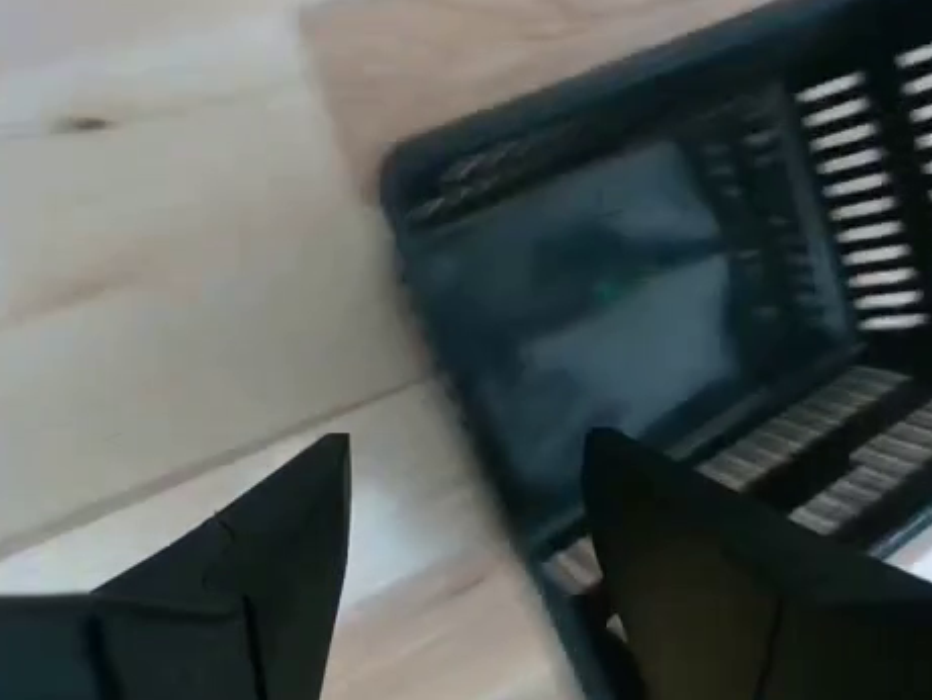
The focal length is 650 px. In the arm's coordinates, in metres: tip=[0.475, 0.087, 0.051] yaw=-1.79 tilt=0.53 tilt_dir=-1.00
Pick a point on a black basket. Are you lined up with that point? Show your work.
Black basket: at (722, 235)
Going straight down, the gripper lands at: (356, 421)
Error right in the image: about 0.116 m
Error up in the image: about 0.053 m
Image right, in the arm's axes = (cos(yaw), sin(yaw)) = (cos(-1.79), sin(-1.79)) = (-0.217, -0.976)
Image up, in the arm's axes = (-sin(yaw), cos(yaw)) = (0.976, -0.217)
Move = error right * image right + error up * image up = 0.116 * (-0.217, -0.976) + 0.053 * (0.976, -0.217) = (0.027, -0.125) m
Goal = tip + move = (0.475, 0.087) + (0.027, -0.125) = (0.502, -0.038) m
Distance to move = sqrt(0.027^2 + (-0.125)^2) = 0.128 m
Lined up (within 0.02 m)? 0.128 >= 0.02, so no
